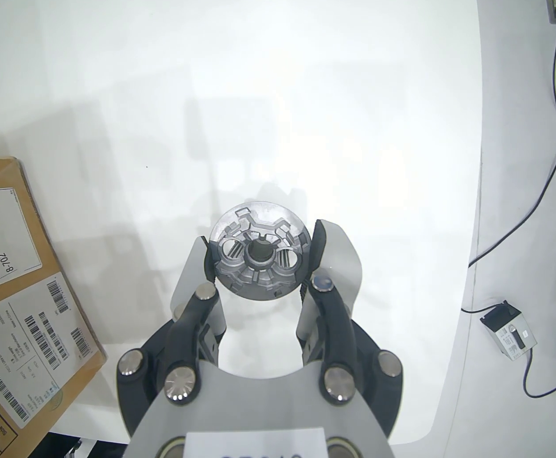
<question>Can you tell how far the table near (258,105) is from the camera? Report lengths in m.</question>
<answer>0.153 metres</answer>
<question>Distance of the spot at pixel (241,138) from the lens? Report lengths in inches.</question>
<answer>6.3 inches</answer>
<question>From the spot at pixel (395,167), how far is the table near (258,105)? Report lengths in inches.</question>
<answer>4.4 inches</answer>
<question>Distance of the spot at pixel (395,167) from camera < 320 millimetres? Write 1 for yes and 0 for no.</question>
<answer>1</answer>
